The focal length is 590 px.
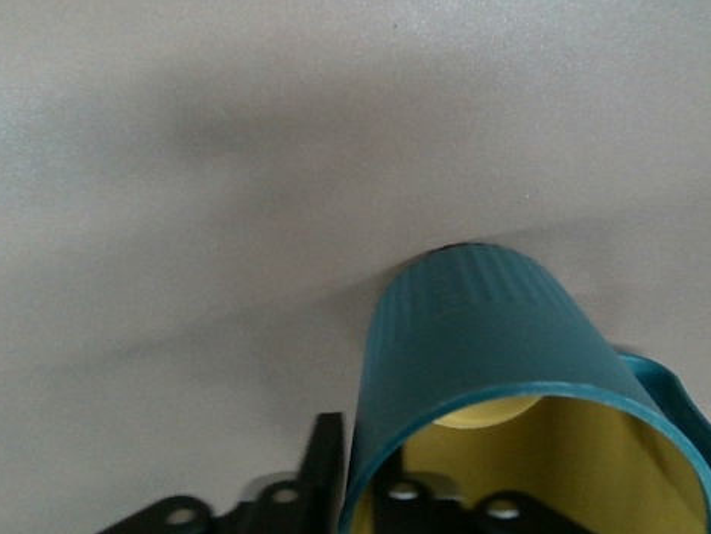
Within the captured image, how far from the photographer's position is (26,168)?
19.7 centimetres

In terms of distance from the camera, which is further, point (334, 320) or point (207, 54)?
point (334, 320)

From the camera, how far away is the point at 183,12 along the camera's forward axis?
0.579 ft

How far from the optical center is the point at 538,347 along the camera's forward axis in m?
0.131

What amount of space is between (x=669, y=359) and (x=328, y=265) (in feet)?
0.418

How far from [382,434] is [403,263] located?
0.084 meters

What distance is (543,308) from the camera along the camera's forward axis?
15.3 centimetres

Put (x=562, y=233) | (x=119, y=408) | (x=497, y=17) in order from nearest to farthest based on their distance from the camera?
(x=497, y=17)
(x=562, y=233)
(x=119, y=408)

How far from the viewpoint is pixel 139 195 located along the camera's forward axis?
19.8 cm

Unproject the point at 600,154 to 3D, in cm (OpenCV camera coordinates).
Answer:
(7.9, -3.6, 18.3)

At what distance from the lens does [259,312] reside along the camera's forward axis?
21.0cm

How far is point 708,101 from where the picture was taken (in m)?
0.175

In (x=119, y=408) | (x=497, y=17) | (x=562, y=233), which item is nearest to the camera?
(x=497, y=17)

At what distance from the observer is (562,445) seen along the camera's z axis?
0.190m

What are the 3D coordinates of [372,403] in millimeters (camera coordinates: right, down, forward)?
(4, 32, 139)

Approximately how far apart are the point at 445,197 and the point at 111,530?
5.08 inches

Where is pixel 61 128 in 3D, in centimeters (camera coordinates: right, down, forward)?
(-9.4, -4.4, 19.2)

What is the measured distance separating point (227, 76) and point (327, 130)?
0.114 feet

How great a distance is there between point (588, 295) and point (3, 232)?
20.1 centimetres

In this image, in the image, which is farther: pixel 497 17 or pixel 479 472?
pixel 479 472

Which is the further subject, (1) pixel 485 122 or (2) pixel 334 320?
(2) pixel 334 320

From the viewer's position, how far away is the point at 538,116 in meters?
0.180

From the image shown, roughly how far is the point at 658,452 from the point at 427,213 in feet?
0.316
